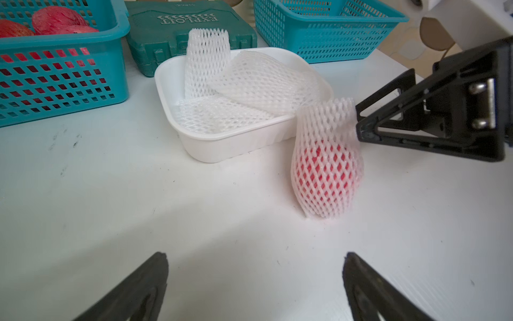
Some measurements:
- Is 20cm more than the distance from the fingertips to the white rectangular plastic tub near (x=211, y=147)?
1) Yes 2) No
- 1
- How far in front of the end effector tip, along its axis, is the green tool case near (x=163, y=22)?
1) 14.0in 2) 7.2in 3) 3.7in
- 1
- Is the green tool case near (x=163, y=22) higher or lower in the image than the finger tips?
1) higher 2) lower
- 1
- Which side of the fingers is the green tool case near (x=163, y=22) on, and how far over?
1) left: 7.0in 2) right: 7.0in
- 1
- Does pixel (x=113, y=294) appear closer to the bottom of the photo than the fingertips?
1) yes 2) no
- 1
